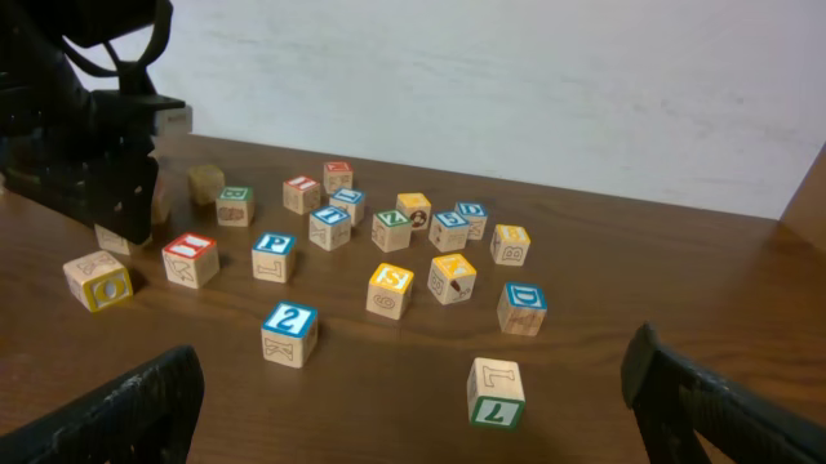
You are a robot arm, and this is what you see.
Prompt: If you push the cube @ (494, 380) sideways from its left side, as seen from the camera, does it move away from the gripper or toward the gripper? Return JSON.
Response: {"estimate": "away from the gripper"}

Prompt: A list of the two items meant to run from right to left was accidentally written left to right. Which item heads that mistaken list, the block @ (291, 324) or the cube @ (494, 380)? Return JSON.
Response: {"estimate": "the block"}

